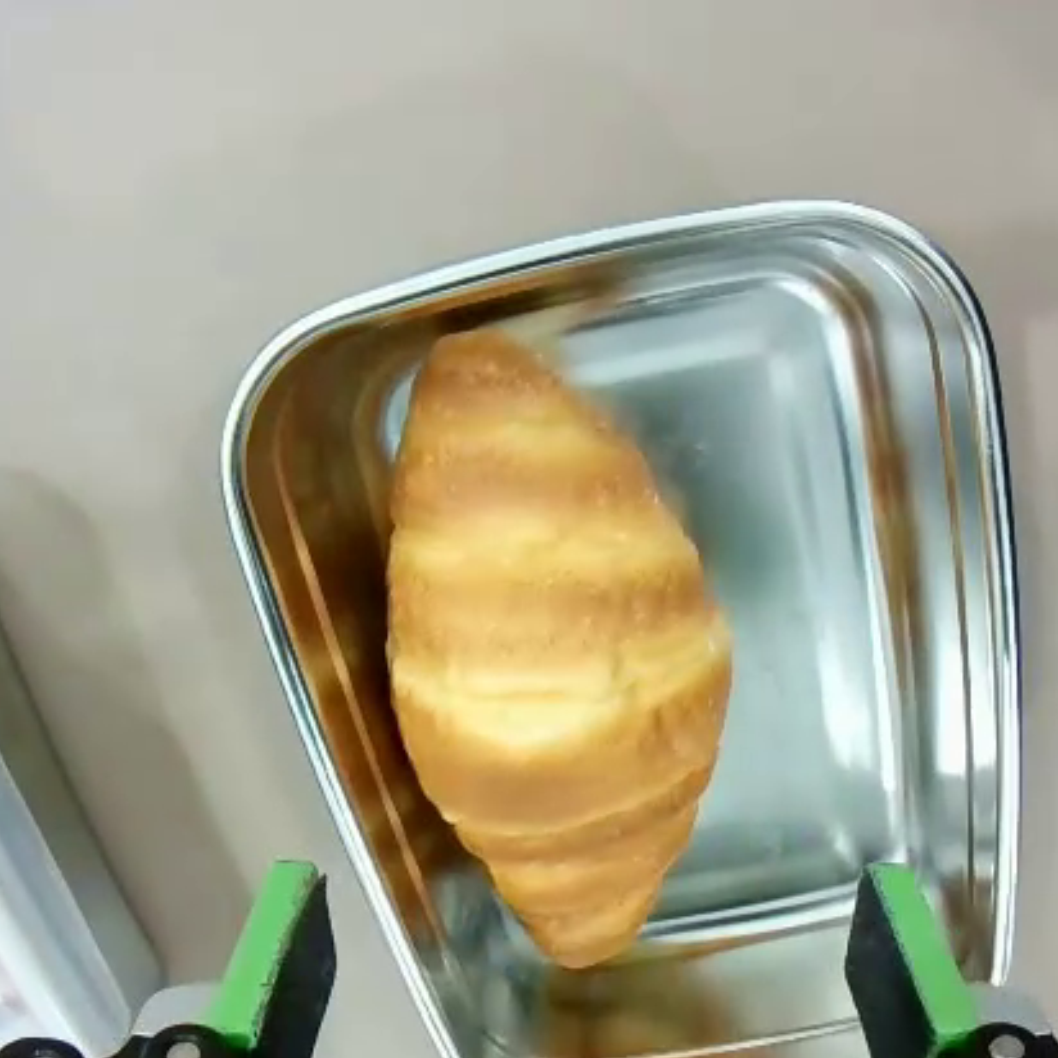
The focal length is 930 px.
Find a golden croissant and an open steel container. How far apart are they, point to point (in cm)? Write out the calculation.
Golden croissant: at (555, 674), depth ≈ 16.3 cm
Open steel container: at (897, 581), depth ≈ 19.8 cm
Difference in the image plane ≈ 7.6 cm
Depth difference = 19.8 − 16.3 = 3.5 cm
Straight-line distance = √(difference in the image plane² + depth difference²) = √(7.6² + 3.5²) = 8.4 cm
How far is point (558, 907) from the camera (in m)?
0.197
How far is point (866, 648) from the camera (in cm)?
21.0
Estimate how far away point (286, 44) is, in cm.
16.8
